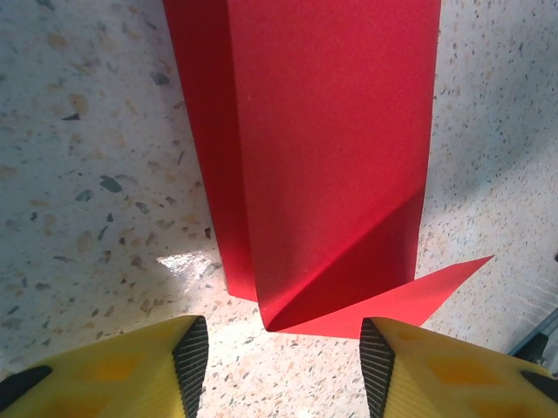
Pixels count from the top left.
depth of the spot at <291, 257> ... 108 mm.
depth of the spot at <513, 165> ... 203 mm.
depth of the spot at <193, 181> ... 89 mm.
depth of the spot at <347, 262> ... 128 mm.
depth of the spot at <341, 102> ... 103 mm.
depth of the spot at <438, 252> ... 183 mm.
